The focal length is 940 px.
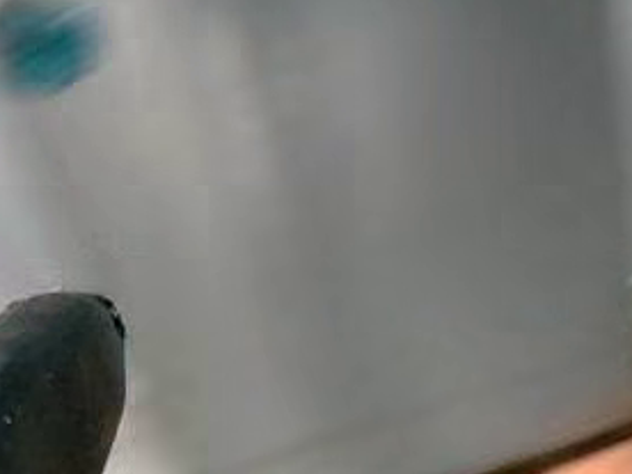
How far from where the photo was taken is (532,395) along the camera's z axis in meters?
0.847

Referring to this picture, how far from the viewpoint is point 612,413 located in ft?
2.796

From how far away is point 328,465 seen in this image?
2.863 feet

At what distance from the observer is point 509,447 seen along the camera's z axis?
871mm
